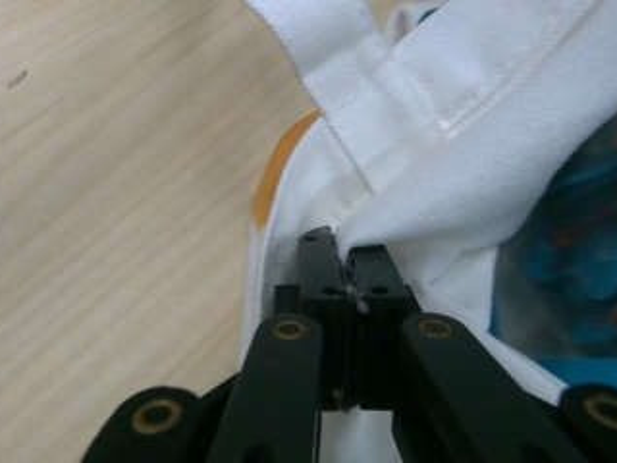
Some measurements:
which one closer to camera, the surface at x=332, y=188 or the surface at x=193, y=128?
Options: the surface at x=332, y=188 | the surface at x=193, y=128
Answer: the surface at x=332, y=188
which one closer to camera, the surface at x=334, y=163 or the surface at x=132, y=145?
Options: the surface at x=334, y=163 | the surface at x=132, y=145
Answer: the surface at x=334, y=163
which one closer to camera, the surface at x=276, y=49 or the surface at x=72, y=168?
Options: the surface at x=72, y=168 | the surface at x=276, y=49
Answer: the surface at x=72, y=168
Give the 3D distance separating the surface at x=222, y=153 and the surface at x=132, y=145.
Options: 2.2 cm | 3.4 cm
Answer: 3.4 cm
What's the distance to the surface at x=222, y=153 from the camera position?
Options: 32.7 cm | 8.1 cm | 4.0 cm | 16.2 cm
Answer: 16.2 cm
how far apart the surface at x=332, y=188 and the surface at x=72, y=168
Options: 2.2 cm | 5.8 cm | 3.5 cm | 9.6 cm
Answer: 9.6 cm
